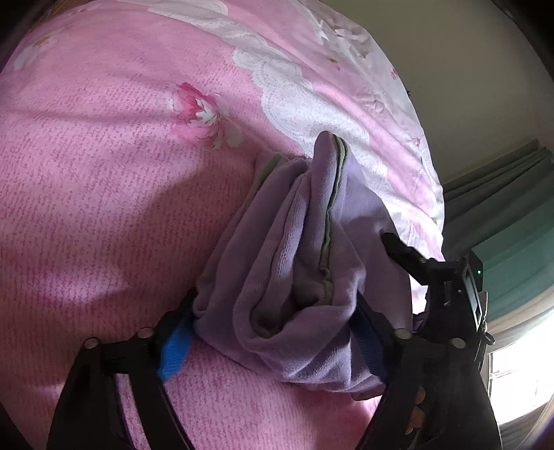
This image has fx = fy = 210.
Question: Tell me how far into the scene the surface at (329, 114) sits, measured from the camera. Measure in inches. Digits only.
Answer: 9.0

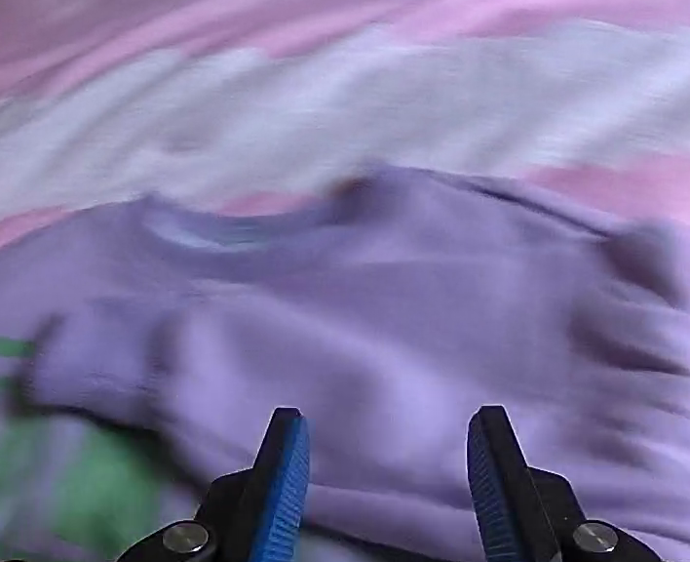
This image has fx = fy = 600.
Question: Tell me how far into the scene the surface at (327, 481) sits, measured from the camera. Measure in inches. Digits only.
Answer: 7.4

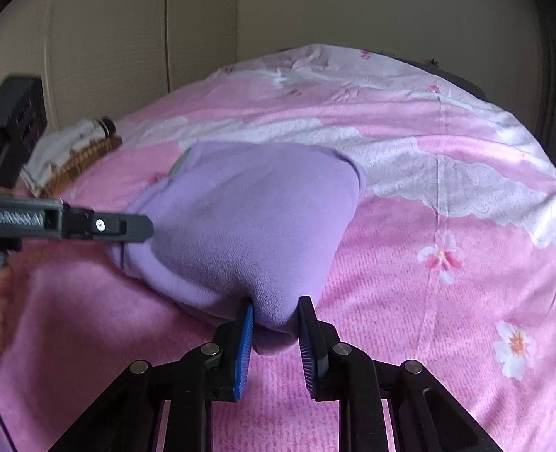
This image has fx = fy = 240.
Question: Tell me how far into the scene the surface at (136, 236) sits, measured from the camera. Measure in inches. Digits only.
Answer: 5.3

